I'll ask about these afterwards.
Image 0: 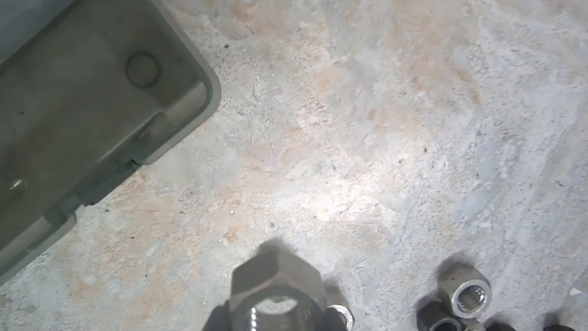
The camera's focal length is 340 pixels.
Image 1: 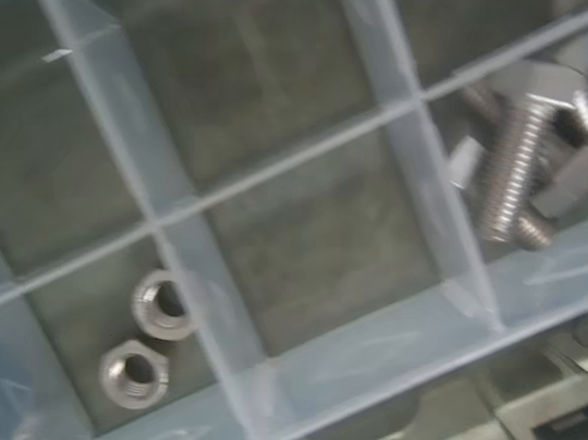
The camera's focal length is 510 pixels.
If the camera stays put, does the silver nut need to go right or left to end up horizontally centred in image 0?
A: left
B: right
A
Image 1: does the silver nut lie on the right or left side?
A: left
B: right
A
